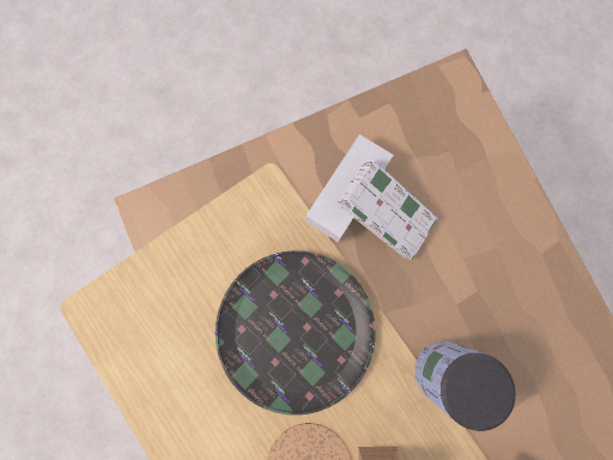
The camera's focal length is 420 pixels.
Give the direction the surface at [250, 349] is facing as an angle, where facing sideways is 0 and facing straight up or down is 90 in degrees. approx. 90 degrees
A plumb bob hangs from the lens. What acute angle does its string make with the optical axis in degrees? approx. 9 degrees
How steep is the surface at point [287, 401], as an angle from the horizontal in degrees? approx. 25 degrees
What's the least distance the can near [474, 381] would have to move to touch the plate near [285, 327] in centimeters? approx. 5.5 centimetres
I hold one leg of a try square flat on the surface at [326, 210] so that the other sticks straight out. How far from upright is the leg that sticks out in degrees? approx. 0 degrees
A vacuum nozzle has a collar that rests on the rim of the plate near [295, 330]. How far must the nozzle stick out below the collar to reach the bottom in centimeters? approx. 1.1 centimetres
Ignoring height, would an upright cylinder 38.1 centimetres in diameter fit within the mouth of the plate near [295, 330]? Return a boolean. false
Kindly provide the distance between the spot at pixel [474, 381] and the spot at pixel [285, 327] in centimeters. approx. 22.3 centimetres
